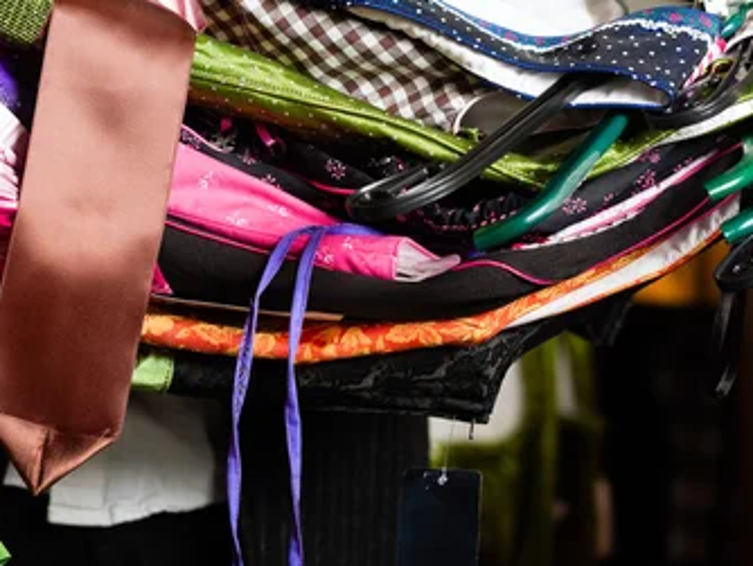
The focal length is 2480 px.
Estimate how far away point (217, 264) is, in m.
1.221
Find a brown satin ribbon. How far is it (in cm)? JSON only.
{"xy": [73, 201], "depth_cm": 119.3}
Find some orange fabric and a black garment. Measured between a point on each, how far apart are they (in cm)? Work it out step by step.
Orange fabric: pixel (368, 334), depth ≈ 124.8 cm
Black garment: pixel (402, 370), depth ≈ 125.3 cm
Difference across the image ≈ 2.6 cm
Depth difference = 125.3 − 124.8 = 0.5 cm
Total distance = √(difference across the image² + depth difference²) = √(2.6² + 0.5²) = 2.6 cm
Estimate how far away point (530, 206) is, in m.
1.211
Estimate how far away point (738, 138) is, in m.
1.251
